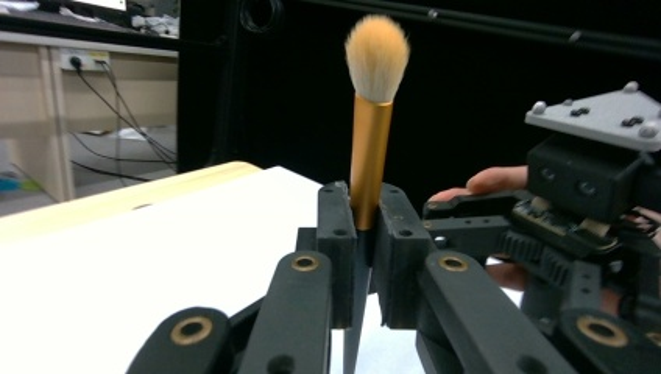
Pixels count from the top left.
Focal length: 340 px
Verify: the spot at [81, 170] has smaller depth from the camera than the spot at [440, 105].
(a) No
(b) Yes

(a) No

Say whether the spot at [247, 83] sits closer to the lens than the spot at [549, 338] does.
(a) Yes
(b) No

(b) No

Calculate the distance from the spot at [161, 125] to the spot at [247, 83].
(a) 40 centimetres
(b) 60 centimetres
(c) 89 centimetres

(b) 60 centimetres

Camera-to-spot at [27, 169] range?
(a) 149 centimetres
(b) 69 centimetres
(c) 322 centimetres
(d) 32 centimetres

(a) 149 centimetres

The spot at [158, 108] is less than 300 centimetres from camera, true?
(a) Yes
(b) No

(a) Yes

